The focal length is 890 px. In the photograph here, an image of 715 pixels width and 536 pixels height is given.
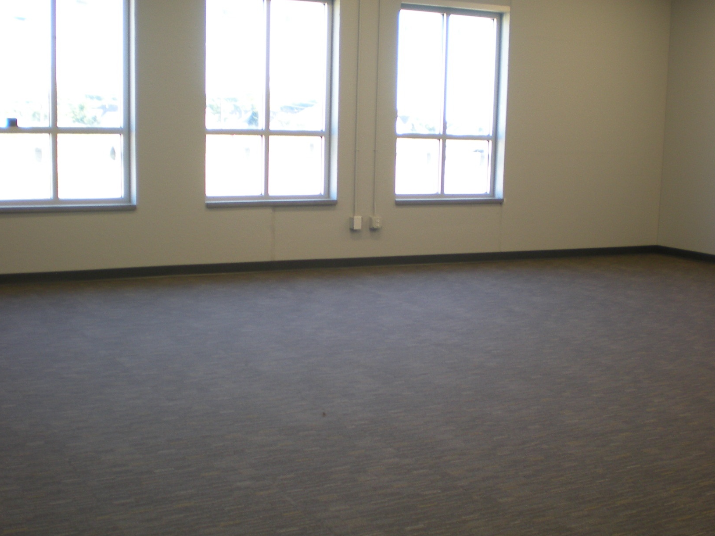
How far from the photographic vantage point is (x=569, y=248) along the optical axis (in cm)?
1006

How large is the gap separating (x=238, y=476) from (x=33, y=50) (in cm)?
531

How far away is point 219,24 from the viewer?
817 centimetres

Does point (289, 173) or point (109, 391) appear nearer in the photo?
point (109, 391)

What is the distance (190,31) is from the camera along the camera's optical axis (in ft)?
25.9

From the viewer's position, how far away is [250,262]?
8.40m

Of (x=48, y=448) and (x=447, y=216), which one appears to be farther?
(x=447, y=216)

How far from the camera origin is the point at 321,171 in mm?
8788

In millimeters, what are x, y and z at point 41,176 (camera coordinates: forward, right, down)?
(7658, -2704, -778)

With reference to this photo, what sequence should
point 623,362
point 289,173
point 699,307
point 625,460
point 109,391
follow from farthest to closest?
point 289,173, point 699,307, point 623,362, point 109,391, point 625,460

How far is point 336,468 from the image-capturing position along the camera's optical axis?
359 centimetres

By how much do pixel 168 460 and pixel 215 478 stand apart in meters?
0.28

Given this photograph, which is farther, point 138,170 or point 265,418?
point 138,170

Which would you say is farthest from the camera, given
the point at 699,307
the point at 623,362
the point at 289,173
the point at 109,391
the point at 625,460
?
the point at 289,173

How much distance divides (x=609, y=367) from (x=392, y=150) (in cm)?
424

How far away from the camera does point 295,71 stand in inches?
337

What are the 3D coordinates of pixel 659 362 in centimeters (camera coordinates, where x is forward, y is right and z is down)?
(543, 186, 58)

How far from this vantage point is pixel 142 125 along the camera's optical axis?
783cm

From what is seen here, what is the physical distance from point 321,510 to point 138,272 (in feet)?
16.9

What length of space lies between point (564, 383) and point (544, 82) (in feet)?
17.9

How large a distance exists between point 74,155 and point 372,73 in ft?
9.57

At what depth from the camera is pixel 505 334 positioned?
19.9 ft

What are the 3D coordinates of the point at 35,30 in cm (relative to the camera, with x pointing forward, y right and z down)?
(749, -268, -198)
